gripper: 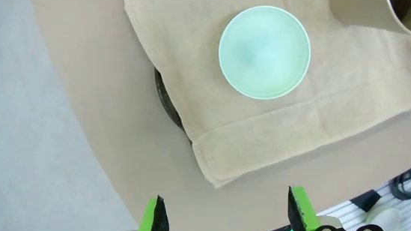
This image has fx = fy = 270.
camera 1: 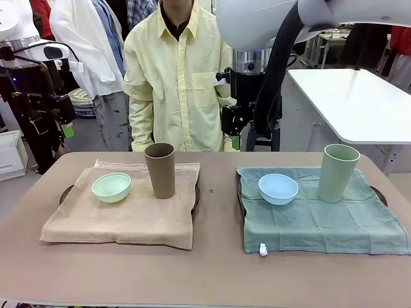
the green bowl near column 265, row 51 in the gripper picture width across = 12.5 centimeters
